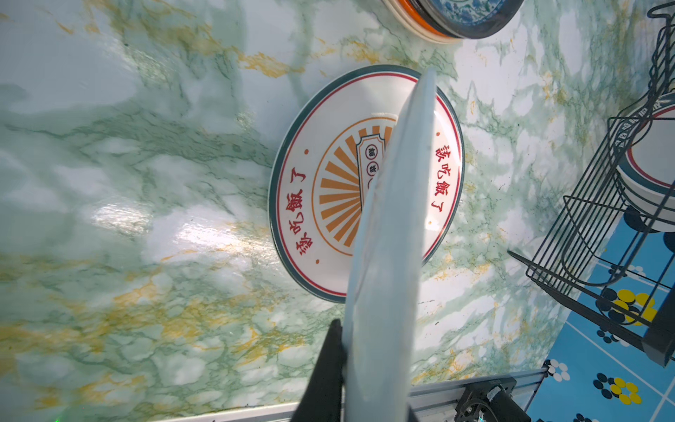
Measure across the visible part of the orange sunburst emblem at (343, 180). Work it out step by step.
Actual size ≈ 9.2 cm
Edge pixels: (324, 239), (365, 119)
Size in pixels = √((365 − 324)² + (239 − 119)²) = 127 px
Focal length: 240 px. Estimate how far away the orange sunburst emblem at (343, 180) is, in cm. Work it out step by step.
Distance from the camera = focal length × actual size / size in pixels = 240 × 9.2 / 127 = 17.4 cm
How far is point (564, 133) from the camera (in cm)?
33.7
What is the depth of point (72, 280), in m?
0.13
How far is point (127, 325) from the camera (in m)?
0.14
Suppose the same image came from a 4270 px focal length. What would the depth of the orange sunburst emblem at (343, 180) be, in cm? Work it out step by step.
Distance from the camera = focal length × actual size / size in pixels = 4270 × 9.2 / 127 = 309.3 cm
